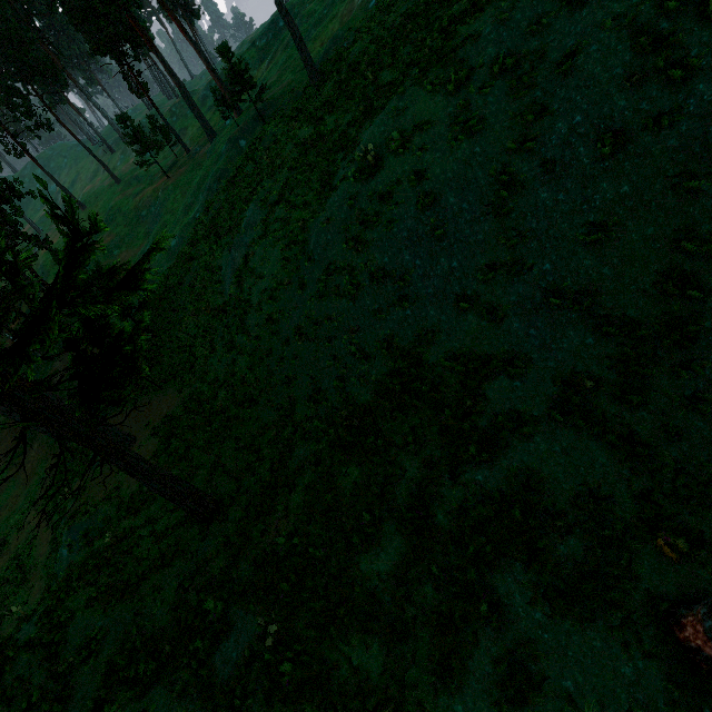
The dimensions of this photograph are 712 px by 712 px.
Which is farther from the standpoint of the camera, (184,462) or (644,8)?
(184,462)

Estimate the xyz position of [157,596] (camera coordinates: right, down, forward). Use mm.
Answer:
(-6628, 8039, 11883)

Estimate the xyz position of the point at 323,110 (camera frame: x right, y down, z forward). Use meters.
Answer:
(-2.02, -15.06, 21.86)

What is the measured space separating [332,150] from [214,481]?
17395mm

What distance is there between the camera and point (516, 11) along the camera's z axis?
10312mm

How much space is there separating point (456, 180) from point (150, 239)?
4616 centimetres

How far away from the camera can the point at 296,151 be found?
71.9ft

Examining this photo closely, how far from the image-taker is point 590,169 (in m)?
8.44

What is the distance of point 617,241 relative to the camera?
813cm

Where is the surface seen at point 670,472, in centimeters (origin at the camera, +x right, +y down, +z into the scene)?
(605, 224, 685)

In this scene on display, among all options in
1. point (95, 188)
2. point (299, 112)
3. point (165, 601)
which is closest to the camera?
point (165, 601)

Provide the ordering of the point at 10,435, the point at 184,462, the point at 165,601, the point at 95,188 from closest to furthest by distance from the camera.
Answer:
the point at 165,601, the point at 184,462, the point at 10,435, the point at 95,188

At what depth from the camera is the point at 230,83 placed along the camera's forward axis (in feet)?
99.0

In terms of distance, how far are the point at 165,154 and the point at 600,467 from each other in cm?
8171

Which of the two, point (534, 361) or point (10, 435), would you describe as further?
point (10, 435)

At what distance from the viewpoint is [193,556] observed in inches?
514

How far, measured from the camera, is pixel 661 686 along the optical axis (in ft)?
17.3

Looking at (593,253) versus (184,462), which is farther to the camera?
(184,462)

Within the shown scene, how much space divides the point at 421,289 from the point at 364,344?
275 cm

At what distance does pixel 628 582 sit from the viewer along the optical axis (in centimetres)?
611

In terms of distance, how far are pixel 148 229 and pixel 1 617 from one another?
45.4 m

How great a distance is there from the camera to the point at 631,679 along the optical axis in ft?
17.8

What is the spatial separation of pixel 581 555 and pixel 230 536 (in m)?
11.0
